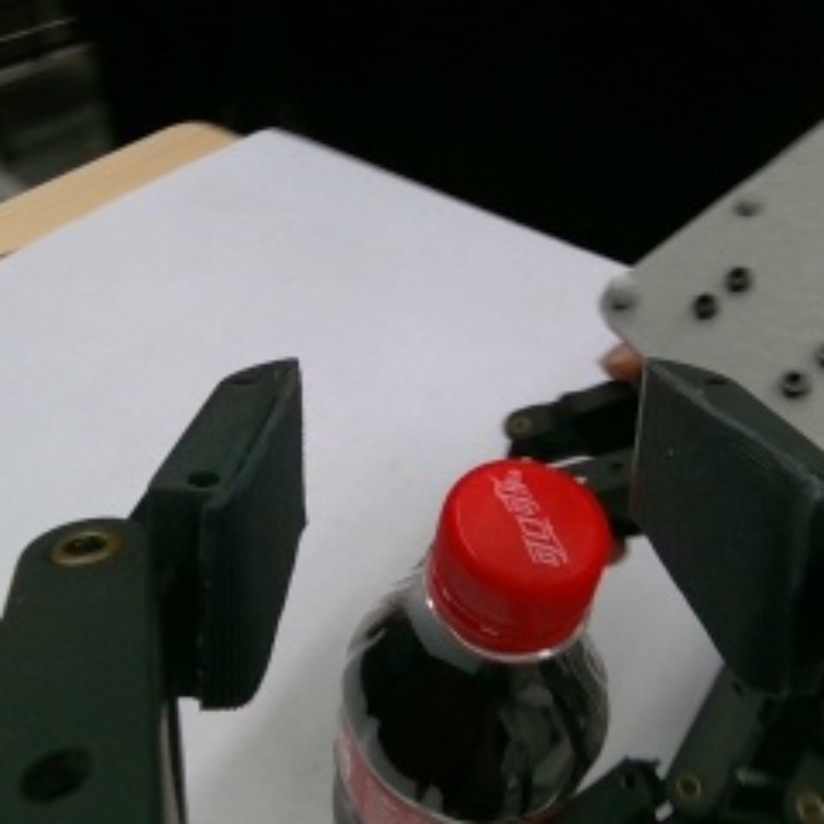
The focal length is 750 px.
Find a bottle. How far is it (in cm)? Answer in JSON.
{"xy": [475, 705], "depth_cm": 14.8}
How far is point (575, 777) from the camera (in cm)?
15.9
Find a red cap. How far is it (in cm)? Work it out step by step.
Location: (520, 551)
Opposite edges: (479, 647), (550, 468)
Span in the image = √((550 − 479)² + (647 − 468)²) = 193 px
Physical span ≈ 3.5 cm
Depth = focal length × physical span / span in the image = 750 × 3.5 / 193 = 13.6 cm
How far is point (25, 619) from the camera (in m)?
0.06
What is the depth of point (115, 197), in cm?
55.6
